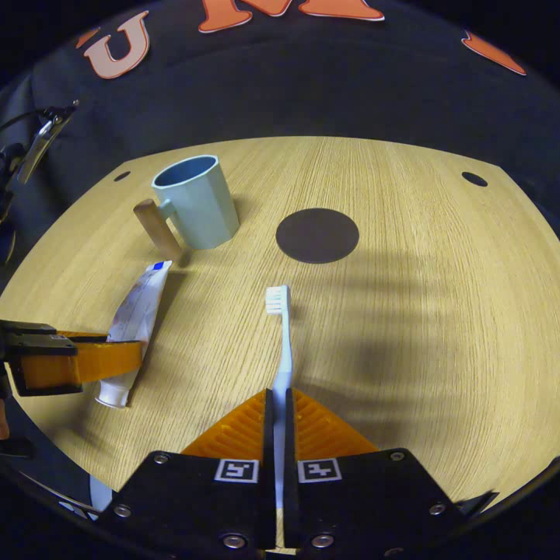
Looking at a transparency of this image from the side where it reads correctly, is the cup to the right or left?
left

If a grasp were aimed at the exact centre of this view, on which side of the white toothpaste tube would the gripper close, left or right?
right

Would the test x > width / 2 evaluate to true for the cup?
no

